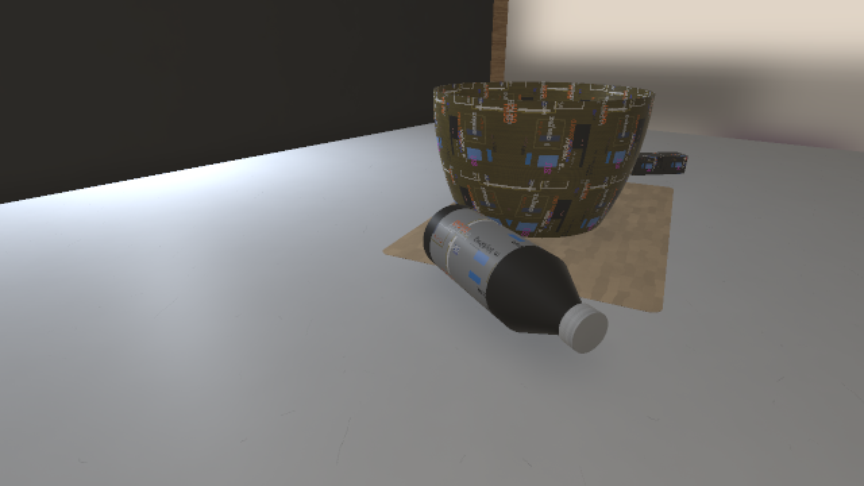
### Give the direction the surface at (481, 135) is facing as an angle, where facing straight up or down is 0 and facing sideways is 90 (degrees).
85 deg.

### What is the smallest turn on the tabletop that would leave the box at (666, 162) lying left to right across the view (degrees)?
8 deg.

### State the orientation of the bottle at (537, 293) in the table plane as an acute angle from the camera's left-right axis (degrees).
64 deg.

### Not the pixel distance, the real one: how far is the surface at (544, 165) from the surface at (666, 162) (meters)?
0.427 metres.

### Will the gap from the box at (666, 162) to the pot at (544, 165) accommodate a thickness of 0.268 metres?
No.

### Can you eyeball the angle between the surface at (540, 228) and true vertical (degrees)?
25 deg.

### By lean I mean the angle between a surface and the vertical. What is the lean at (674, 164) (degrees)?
1 deg.

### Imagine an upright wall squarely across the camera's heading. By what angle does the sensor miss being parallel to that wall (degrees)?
23 deg.

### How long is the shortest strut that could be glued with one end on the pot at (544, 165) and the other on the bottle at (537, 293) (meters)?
0.059 metres.

